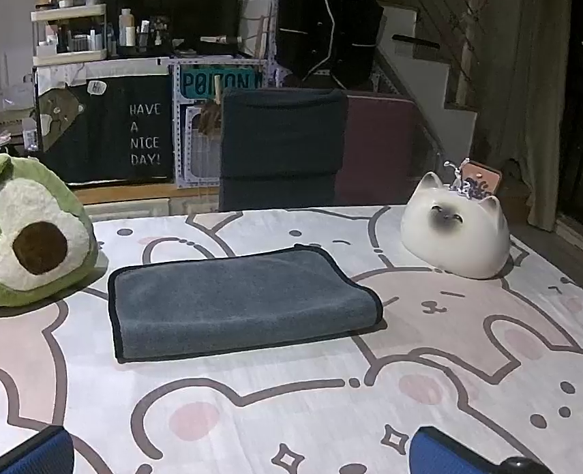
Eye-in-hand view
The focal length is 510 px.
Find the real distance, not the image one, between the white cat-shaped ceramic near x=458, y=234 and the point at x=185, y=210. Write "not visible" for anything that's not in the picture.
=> Approx. 181.6 cm
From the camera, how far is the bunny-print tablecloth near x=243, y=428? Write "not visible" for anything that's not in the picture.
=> Approx. 42.4 cm
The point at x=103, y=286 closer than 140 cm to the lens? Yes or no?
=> Yes
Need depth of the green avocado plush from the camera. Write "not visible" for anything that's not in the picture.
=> Approx. 52.5 cm
